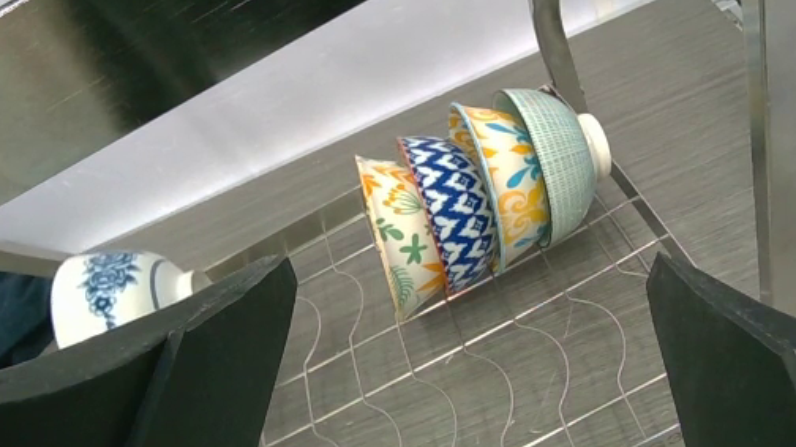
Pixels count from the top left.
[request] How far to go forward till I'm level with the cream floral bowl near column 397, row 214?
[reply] ~15.3 cm
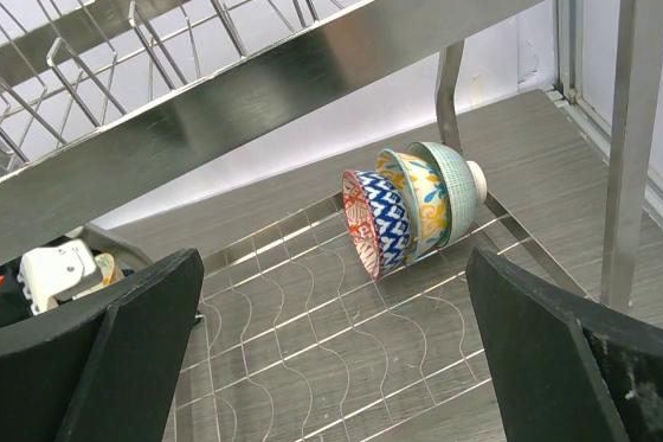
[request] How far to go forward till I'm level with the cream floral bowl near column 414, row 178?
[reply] ~21.6 cm
